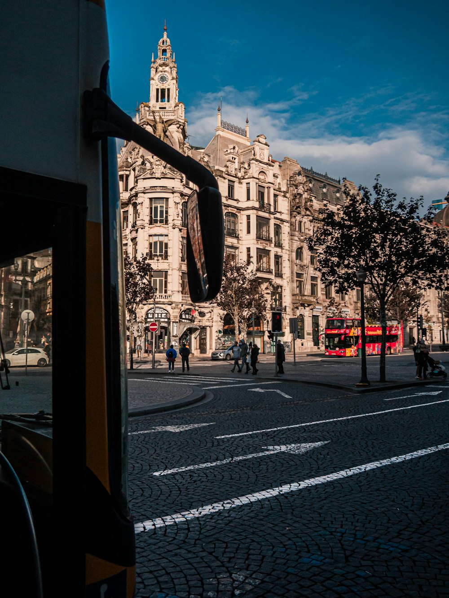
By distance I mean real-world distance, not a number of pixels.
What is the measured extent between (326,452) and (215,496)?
2460 millimetres

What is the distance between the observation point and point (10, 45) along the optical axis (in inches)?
64.1

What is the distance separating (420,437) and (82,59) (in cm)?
763

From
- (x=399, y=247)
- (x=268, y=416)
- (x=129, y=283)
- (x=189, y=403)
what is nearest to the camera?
(x=268, y=416)

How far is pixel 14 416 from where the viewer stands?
1.99 metres

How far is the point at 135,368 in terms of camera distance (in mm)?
29719

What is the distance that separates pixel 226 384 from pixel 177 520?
48.2 ft

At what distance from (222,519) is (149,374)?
71.8ft

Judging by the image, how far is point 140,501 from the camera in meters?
4.68

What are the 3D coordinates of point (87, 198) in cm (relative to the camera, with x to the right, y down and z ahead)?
(-48, -35, 175)

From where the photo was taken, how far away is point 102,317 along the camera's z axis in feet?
5.75

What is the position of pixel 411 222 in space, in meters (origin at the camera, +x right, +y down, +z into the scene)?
(6.91, -2.83, 18.56)

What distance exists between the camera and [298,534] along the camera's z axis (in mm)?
3836

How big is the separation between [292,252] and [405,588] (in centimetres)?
5930

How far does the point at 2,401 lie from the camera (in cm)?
201

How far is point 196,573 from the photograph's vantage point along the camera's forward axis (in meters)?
3.15

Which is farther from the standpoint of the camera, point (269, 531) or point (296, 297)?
point (296, 297)

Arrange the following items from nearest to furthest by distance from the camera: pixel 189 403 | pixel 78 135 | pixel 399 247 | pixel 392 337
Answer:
pixel 78 135, pixel 189 403, pixel 399 247, pixel 392 337

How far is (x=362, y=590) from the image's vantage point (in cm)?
297

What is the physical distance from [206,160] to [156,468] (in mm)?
51699

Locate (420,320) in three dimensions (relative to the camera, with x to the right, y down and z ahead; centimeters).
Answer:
(1830, 197, 4688)

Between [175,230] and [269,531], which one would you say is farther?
[175,230]

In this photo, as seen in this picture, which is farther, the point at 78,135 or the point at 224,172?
the point at 224,172
